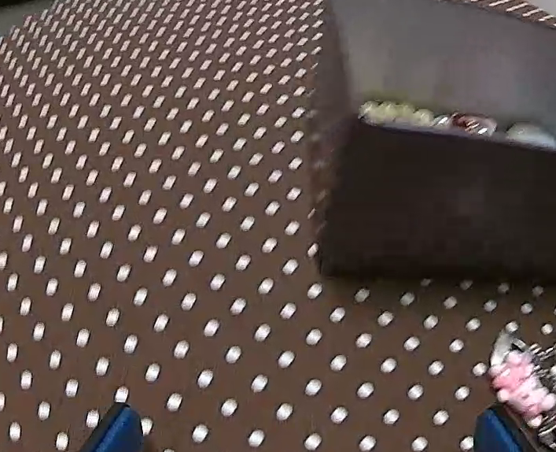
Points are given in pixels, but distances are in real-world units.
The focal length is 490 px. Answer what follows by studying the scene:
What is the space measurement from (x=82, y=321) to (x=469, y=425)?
0.13 meters

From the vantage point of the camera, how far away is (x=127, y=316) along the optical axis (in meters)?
0.15

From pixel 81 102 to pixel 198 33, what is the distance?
8.6 cm

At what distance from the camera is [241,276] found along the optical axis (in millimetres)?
165

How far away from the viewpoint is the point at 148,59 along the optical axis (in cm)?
24.7

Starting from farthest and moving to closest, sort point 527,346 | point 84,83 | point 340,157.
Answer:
point 84,83, point 527,346, point 340,157

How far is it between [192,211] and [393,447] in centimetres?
11.0

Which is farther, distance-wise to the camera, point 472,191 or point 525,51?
point 525,51

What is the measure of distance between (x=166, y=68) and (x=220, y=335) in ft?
0.51

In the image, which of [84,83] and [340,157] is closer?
[340,157]

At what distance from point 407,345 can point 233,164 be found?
10.0 cm

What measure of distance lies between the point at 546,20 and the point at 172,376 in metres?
0.42

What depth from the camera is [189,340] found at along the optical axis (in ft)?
0.49

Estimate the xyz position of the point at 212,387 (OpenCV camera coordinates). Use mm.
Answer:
(-20, 48, 139)

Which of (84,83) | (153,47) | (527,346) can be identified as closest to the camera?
(527,346)

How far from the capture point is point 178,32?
26.7cm

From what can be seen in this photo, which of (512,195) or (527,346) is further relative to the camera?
(527,346)

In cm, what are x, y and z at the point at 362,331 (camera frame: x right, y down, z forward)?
(2.8, 3.5, 15.6)

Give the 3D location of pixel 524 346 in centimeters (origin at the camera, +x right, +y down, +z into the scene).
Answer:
(8.9, 4.2, 15.4)

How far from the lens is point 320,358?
0.15m

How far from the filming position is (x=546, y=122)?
222mm

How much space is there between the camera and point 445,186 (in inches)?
5.19

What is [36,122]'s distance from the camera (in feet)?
0.69
